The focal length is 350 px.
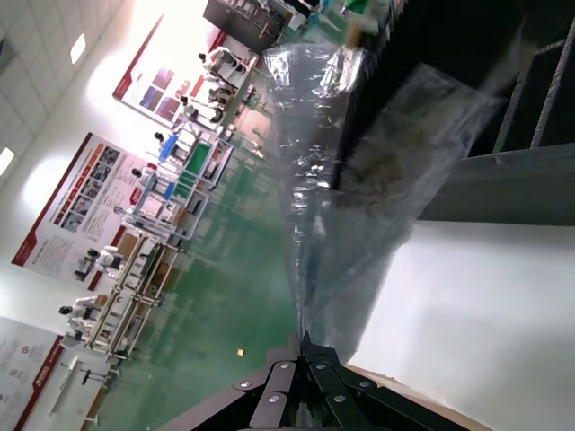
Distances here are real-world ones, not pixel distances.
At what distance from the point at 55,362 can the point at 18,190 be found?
308.0 cm

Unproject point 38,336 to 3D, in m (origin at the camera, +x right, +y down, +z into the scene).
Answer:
(-4.294, 2.130, 6.063)

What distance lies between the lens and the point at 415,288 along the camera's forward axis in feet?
1.809

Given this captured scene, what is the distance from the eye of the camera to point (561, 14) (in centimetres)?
39.2

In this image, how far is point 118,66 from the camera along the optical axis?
670.8cm

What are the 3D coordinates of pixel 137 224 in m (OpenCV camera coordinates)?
(-2.626, 0.196, 6.237)

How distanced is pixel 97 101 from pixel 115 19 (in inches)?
65.45

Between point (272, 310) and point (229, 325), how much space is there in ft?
2.506

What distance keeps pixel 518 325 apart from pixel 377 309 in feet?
0.753

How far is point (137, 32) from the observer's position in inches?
268.52

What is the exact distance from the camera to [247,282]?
3335 mm

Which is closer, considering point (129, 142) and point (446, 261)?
point (446, 261)

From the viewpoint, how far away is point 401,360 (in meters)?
0.512

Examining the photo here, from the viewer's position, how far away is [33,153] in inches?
245.88

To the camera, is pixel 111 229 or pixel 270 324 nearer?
pixel 270 324

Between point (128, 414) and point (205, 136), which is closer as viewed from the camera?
point (128, 414)

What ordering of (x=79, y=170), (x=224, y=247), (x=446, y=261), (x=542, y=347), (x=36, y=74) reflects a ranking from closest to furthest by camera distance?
(x=542, y=347) → (x=446, y=261) → (x=224, y=247) → (x=36, y=74) → (x=79, y=170)

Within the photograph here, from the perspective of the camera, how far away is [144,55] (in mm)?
6824

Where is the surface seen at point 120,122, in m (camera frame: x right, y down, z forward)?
(-3.136, -1.744, 6.693)

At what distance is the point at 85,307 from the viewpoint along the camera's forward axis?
597.3 cm

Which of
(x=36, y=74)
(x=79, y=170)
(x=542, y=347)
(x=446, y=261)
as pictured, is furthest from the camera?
(x=79, y=170)

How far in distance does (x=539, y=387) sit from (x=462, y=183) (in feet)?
0.743

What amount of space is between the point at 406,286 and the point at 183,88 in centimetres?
730.5
